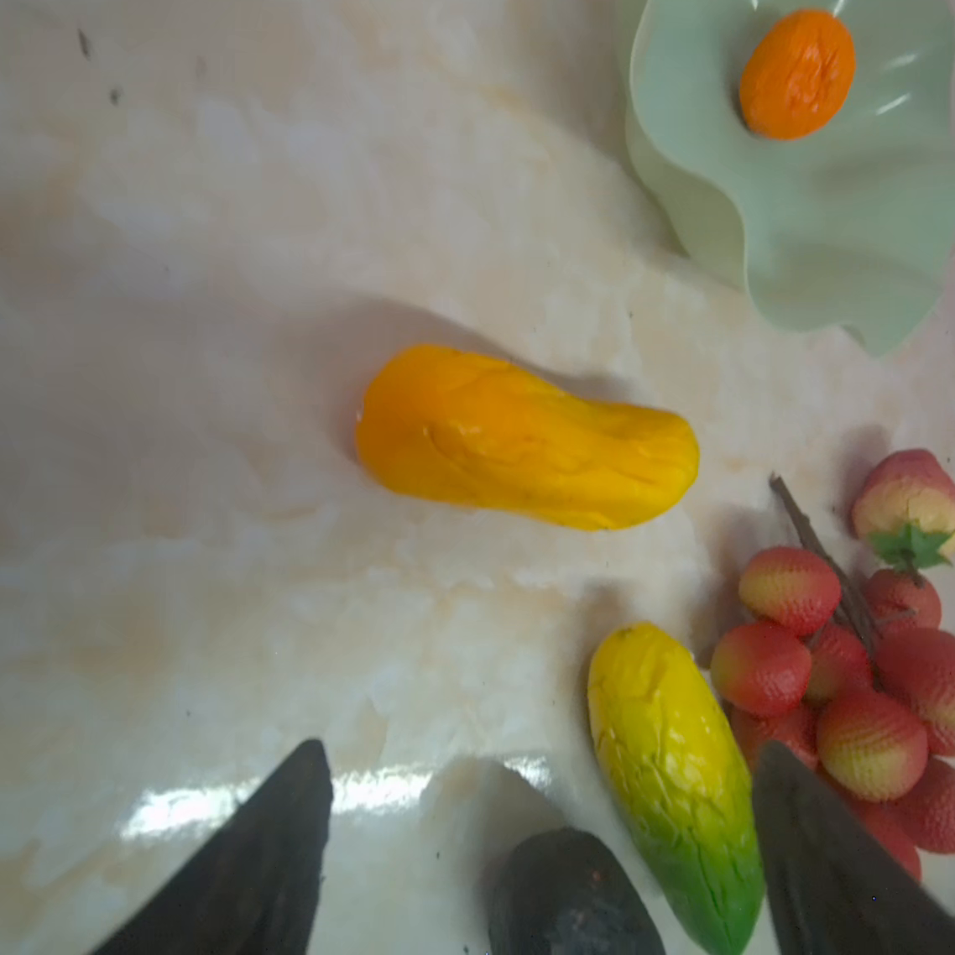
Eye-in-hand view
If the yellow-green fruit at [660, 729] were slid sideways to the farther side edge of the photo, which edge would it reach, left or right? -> Left
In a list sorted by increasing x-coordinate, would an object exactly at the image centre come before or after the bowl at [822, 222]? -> Before
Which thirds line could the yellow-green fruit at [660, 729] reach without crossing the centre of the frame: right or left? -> Right
